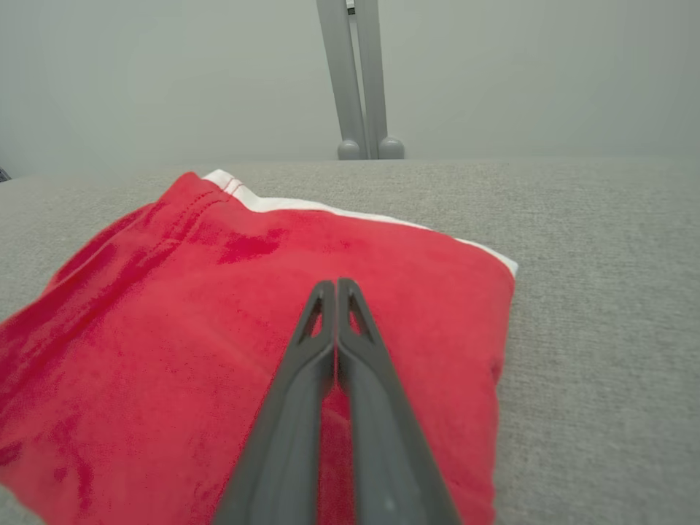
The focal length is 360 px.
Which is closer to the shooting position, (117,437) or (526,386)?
(117,437)

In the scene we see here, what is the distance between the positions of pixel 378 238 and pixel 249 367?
0.07 metres

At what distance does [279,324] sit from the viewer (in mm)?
125

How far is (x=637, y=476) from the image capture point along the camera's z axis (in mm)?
117

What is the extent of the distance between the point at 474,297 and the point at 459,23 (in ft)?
1.49

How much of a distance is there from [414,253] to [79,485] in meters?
0.14

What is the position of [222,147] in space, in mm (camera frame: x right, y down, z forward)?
(-241, -217, 665)

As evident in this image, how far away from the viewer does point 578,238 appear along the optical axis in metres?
0.20

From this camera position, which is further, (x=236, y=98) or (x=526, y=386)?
(x=236, y=98)

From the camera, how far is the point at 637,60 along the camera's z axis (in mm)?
435

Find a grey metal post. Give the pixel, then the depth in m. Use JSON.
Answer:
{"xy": [374, 87], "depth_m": 0.531}

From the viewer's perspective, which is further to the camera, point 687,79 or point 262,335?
point 687,79

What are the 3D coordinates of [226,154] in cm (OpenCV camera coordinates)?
(-23.7, -20.7, 67.3)

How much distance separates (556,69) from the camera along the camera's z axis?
46.3 centimetres

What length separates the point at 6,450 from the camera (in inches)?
4.15

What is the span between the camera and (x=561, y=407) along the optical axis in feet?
0.44

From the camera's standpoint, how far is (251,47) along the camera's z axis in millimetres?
524

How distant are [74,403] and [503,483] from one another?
14.5cm
